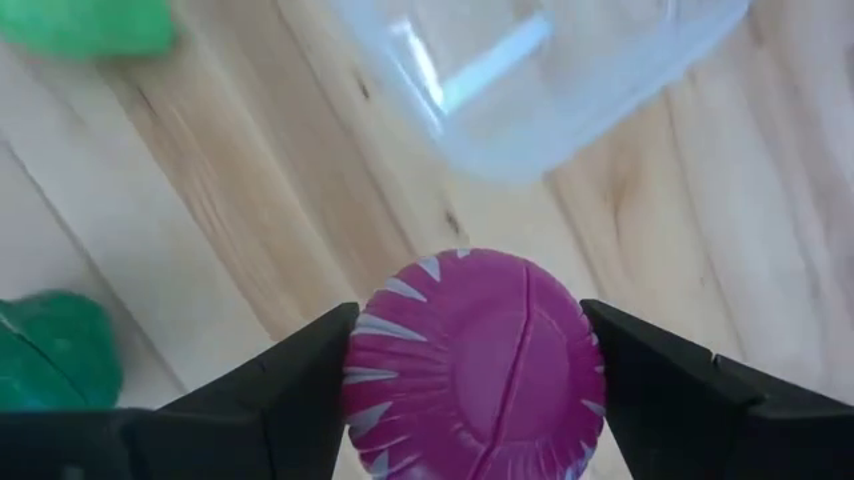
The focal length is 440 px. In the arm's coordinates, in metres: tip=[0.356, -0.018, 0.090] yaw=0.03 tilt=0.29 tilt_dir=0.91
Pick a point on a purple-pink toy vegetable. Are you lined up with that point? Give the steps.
Purple-pink toy vegetable: pixel (470, 359)
Where the gripper would land: (470, 316)
Gap right in the image ≈ -0.009 m
Gap up in the image ≈ 0.002 m
Image right, in the arm's axes = (cos(yaw), sin(yaw)) = (cos(0.03), sin(0.03)) = (1.000, 0.030)
Image up, in the arm's axes = (-sin(yaw), cos(yaw)) = (-0.030, 1.000)
Move = gap right × image right + gap up × image up = -0.009 × (1.000, 0.030) + 0.002 × (-0.030, 1.000) = (-0.009, 0.002) m
New position = tip + move = (0.356, -0.018) + (-0.009, 0.002) = (0.347, -0.016) m
Length of the move = √((-0.009)² + 0.002²) = 0.009 m
Lined up (within 0.02 m)? 0.009 < 0.02, so yes
